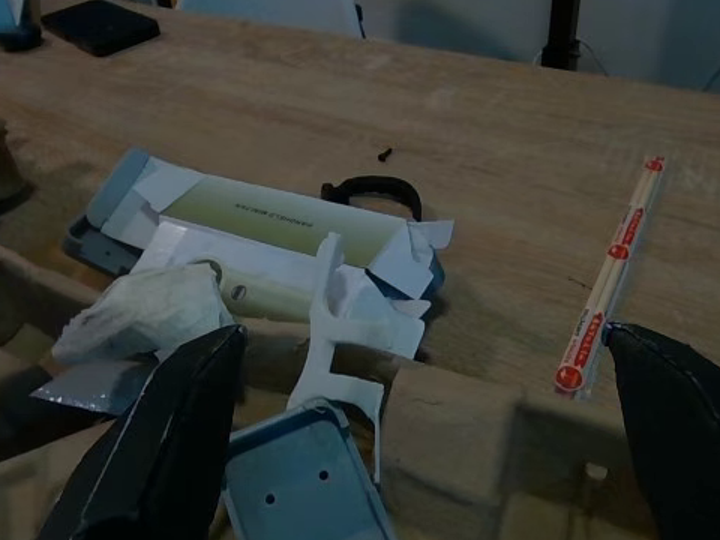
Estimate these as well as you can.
Report the depth value at the white carton seen at (279, 254).
285 millimeters

farther from camera: the crumpled tissue seen at (144, 308) than point (611, 180)? (yes/no)
no

How far does point (248, 297) sit from the white carton seen at (279, 254)?
26 millimeters

Pick the farther one: point (206, 182) or point (93, 81).
point (93, 81)

Figure out whether the chopstick wrapper seen at (617, 279) or point (153, 482) is nearer the camera.
point (153, 482)

How far into the scene is point (54, 306), counting from the camera?
262 millimeters

What's the camera's distance to point (248, 297)?
273 millimeters

Tell me how far it is between the chopstick wrapper seen at (617, 279) and the crumpled tissue seen at (144, 308).
219 millimeters

